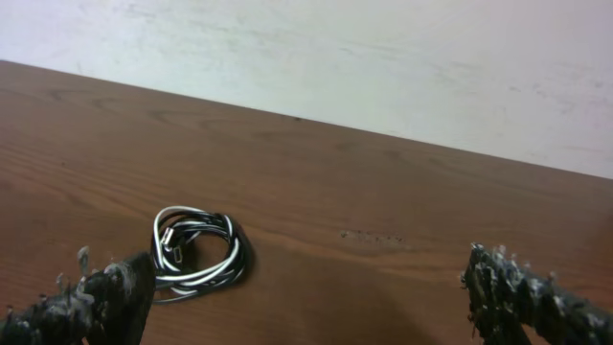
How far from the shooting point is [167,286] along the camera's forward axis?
10.11 inches

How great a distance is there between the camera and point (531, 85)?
21.07 inches

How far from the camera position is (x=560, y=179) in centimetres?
54.8

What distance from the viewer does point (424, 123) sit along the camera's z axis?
586 millimetres

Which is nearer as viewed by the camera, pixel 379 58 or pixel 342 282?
pixel 342 282

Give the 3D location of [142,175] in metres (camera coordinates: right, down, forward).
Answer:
(-0.204, 0.006, 0.392)

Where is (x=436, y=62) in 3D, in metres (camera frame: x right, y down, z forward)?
(0.227, -0.186, 0.530)

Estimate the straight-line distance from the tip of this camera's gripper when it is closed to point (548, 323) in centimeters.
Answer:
5.9

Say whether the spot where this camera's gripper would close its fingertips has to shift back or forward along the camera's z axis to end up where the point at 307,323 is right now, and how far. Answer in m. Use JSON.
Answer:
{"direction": "forward", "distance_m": 0.162}

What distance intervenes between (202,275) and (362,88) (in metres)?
0.432

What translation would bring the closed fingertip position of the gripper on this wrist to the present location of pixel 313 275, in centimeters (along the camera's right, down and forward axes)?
(1.0, 6.6, 20.5)

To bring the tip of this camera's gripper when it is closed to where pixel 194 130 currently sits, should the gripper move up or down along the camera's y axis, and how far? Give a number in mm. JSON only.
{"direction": "up", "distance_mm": 101}

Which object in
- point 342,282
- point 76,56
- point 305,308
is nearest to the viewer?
point 305,308

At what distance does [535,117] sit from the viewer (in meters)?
0.560

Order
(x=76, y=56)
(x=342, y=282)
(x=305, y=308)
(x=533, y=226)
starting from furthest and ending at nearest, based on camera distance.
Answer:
(x=76, y=56)
(x=533, y=226)
(x=342, y=282)
(x=305, y=308)

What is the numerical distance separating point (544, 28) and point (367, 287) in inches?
20.04

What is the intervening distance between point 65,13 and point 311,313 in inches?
27.52

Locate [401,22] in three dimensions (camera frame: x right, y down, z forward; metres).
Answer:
(0.160, -0.243, 0.506)

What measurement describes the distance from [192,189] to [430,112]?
440 mm

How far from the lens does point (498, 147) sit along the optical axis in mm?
595

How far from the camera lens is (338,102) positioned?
0.583m

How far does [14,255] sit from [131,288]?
0.925ft

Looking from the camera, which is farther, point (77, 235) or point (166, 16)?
point (166, 16)

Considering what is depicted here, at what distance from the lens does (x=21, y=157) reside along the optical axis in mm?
390

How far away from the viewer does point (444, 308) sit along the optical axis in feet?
0.944

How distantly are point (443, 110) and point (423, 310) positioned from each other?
15.84 inches

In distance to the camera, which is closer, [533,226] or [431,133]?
[533,226]
